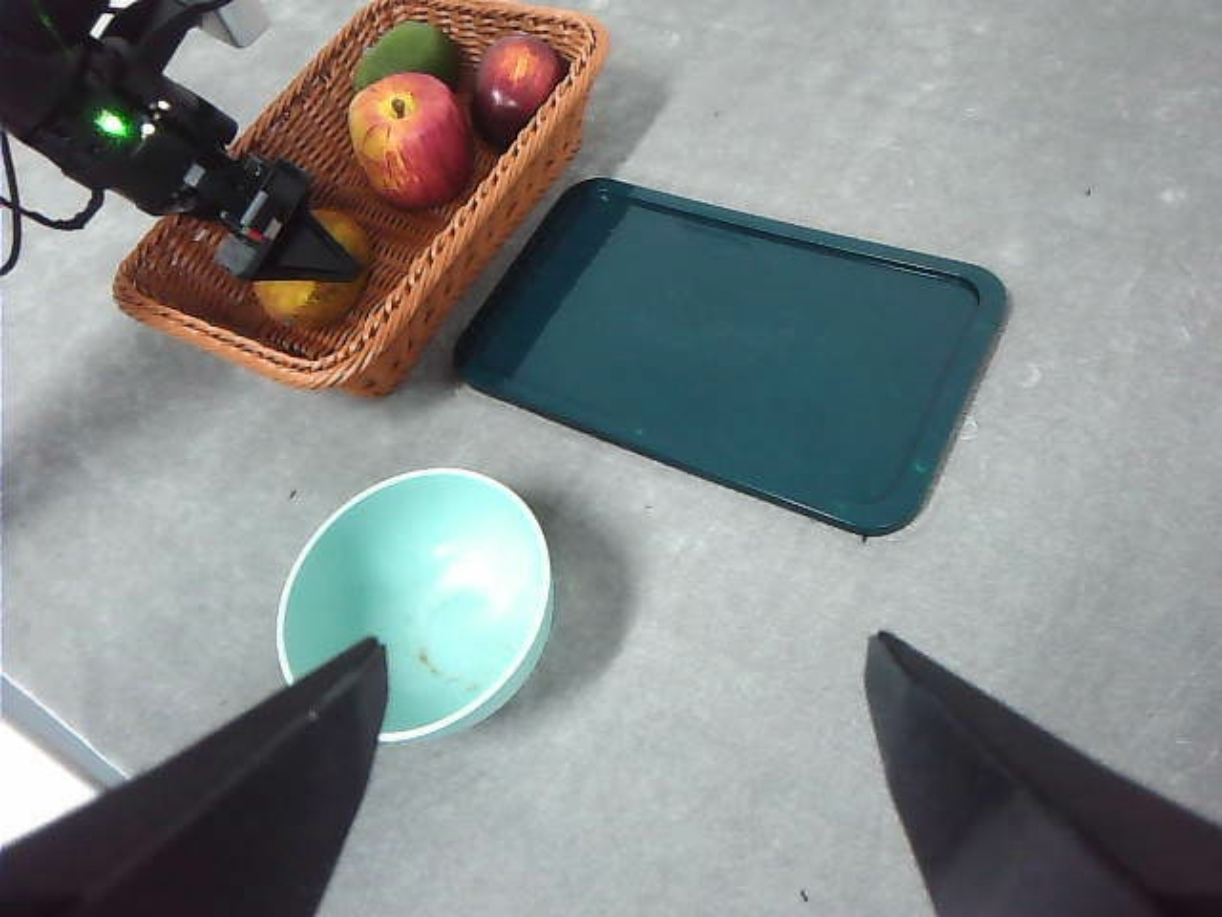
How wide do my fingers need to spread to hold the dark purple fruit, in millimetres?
60 mm.
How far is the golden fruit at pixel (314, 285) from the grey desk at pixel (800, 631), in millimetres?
324 mm.
